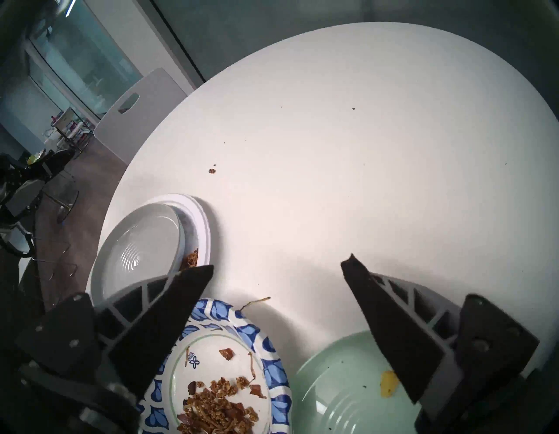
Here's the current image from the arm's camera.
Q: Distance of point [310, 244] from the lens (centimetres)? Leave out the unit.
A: 23.2
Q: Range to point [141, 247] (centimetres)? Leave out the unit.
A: 30.7
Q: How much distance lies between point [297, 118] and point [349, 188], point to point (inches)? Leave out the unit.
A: 7.0
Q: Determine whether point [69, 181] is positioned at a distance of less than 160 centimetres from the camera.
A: No.
